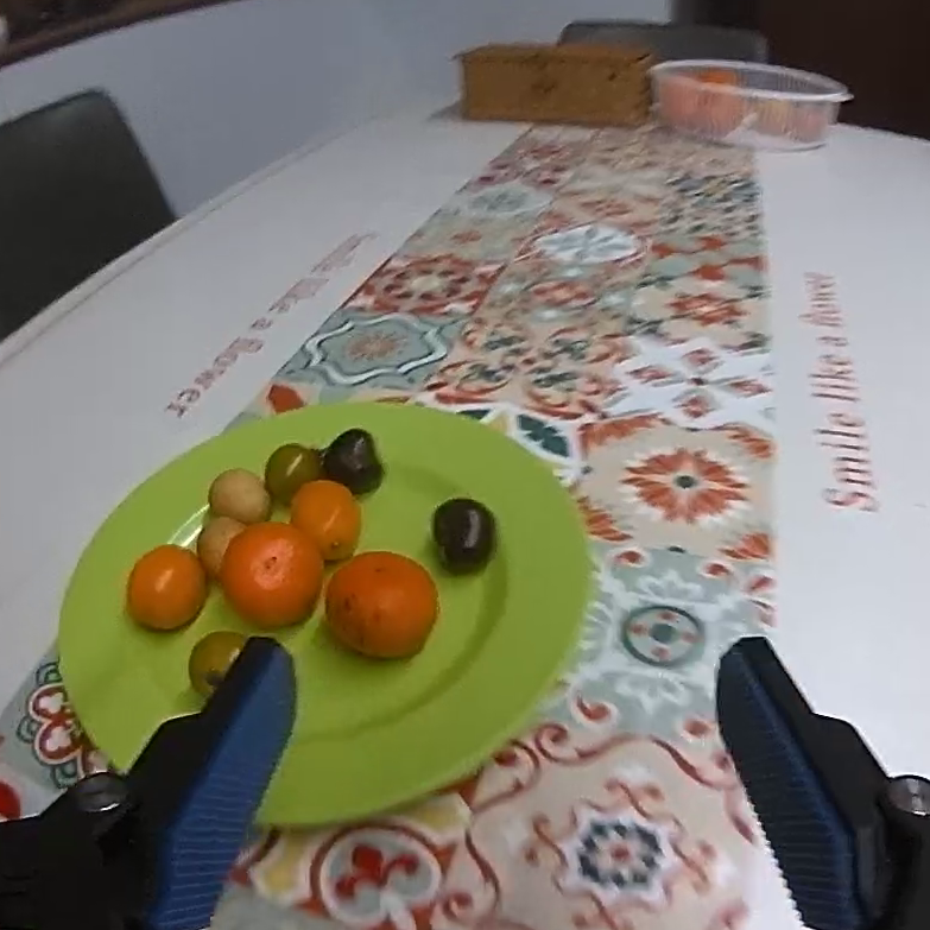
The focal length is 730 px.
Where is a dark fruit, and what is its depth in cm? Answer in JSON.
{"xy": [466, 526], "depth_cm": 28.0}
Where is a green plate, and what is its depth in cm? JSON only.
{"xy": [379, 735], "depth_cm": 22.3}
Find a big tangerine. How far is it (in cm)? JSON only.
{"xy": [267, 574], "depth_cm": 25.2}
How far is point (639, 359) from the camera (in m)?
0.420
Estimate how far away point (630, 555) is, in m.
0.298
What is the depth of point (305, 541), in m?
0.267
